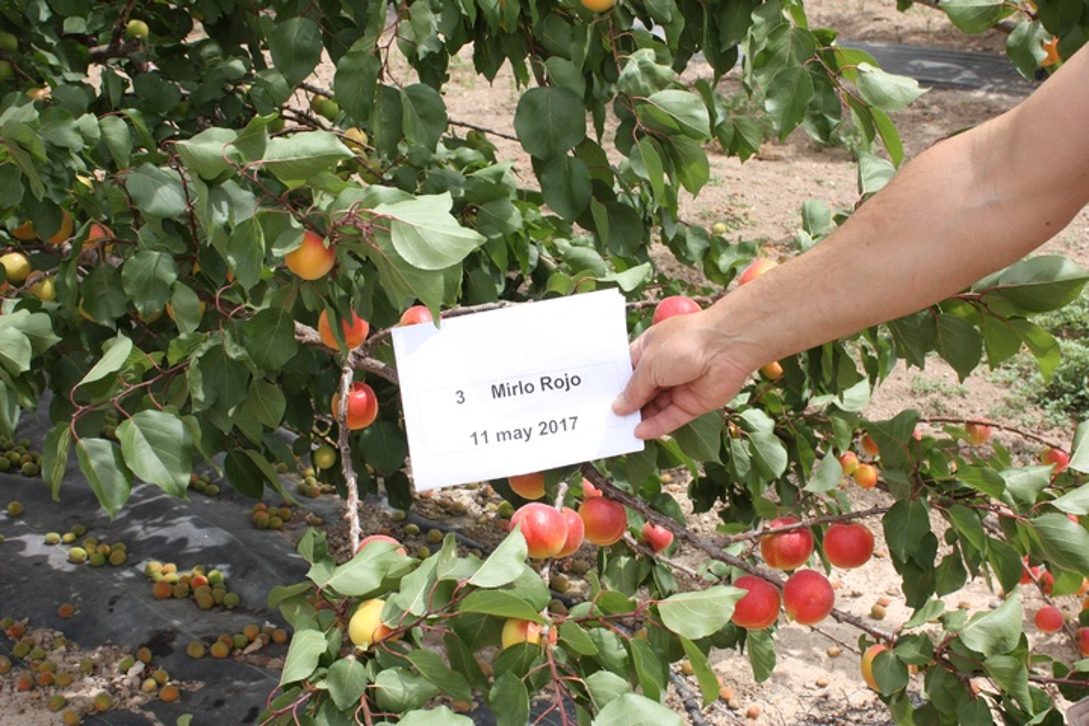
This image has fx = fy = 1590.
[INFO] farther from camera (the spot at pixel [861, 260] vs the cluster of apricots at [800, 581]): the cluster of apricots at [800, 581]
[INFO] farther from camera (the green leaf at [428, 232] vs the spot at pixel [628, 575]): the spot at pixel [628, 575]
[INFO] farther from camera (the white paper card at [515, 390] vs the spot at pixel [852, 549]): the spot at pixel [852, 549]
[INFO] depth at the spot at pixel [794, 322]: 1.41m
